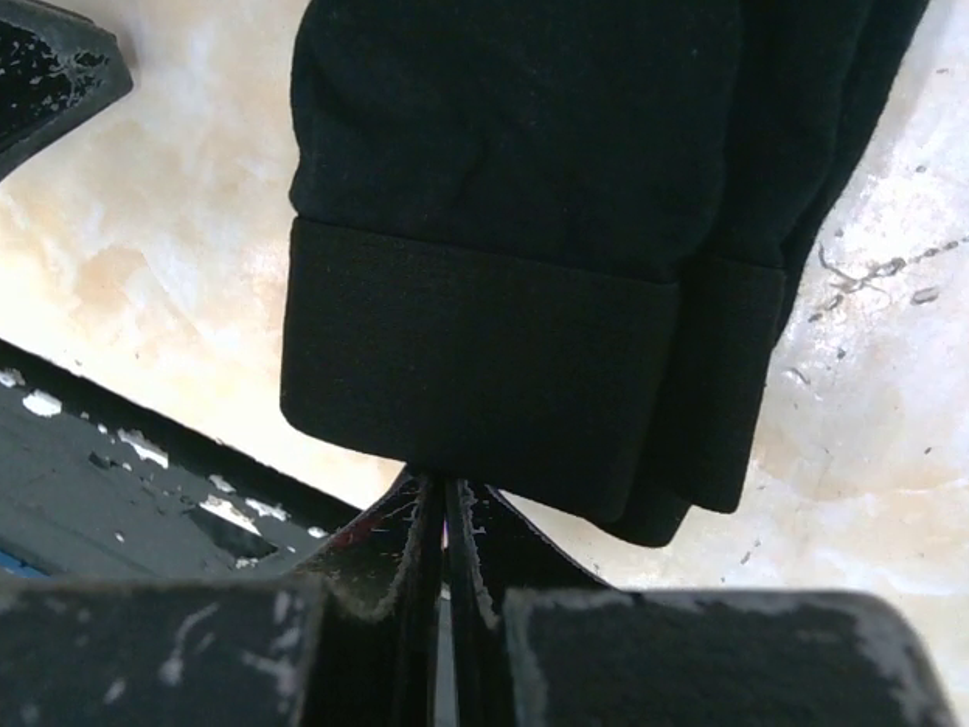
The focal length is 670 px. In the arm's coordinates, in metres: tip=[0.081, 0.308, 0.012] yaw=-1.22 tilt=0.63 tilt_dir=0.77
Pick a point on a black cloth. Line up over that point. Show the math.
Black cloth: pixel (586, 143)
Going straight down, the gripper lands at: (449, 447)
Gap right in the image ~ 0.030 m
Gap up in the image ~ 0.065 m
Image right, in the arm's axes = (cos(yaw), sin(yaw)) = (cos(-1.22), sin(-1.22)) = (0.344, -0.939)
Image up, in the arm's axes = (-sin(yaw), cos(yaw)) = (0.939, 0.344)
Move = gap right * image right + gap up * image up = 0.030 * (0.344, -0.939) + 0.065 * (0.939, 0.344) = (0.071, -0.006) m
New position = tip + move = (0.081, 0.308) + (0.071, -0.006) = (0.152, 0.302) m
Distance to move = sqrt(0.071**2 + (-0.006)**2) = 0.071 m
Lined up already (within 0.02 m)? 0.071 >= 0.02, so no
